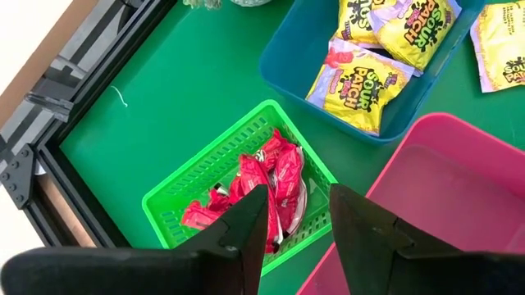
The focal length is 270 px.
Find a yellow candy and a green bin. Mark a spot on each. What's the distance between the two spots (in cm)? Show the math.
Yellow candy: at (362, 79), depth ≈ 23.9 cm
Green bin: at (210, 168), depth ≈ 25.3 cm
Gap across the image ≈ 16.2 cm
Depth gap = 25.3 - 23.9 = 1.4 cm
Straight-line distance = √(gap across the image² + depth gap²) = √(16.2² + 1.4²) = 16.3 cm
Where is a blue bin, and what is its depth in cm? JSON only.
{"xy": [294, 54], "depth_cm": 25.9}
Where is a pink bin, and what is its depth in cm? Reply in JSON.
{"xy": [449, 183], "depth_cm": 22.7}
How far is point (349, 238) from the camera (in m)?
0.082
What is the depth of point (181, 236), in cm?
24.2
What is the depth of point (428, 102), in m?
0.242
